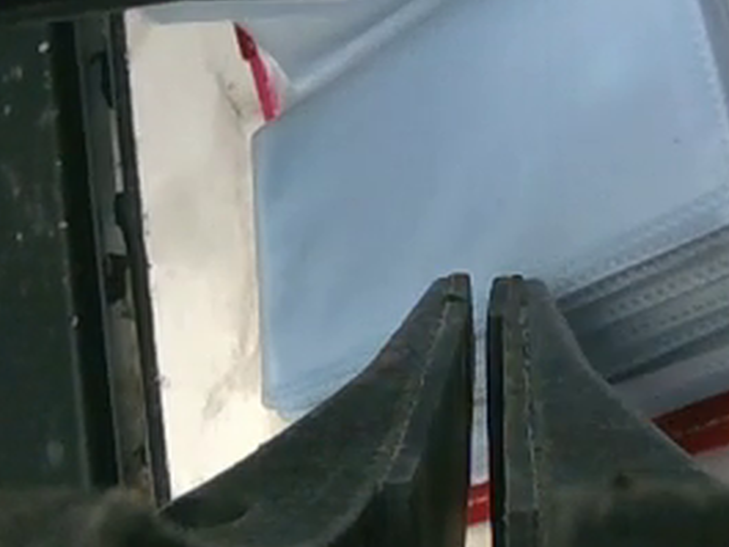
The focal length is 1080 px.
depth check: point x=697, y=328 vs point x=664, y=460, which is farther Point x=697, y=328, by depth.
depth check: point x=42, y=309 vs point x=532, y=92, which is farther Point x=42, y=309, by depth.
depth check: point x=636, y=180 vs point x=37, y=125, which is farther Point x=37, y=125, by depth.
